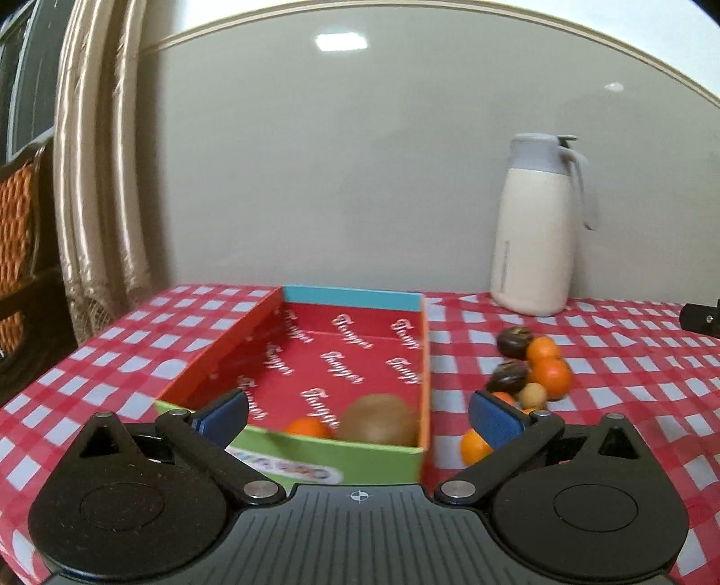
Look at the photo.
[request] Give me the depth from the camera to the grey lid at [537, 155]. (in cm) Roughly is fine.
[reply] 38 centimetres.
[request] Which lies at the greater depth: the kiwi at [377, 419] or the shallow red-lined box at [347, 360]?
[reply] The shallow red-lined box.
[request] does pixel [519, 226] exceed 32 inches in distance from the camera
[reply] No.
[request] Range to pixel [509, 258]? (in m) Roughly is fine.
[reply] 0.44 metres.
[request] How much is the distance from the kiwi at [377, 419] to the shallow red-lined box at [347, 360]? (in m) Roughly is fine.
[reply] 0.15 metres.
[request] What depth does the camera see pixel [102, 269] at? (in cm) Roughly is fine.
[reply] 51 centimetres.
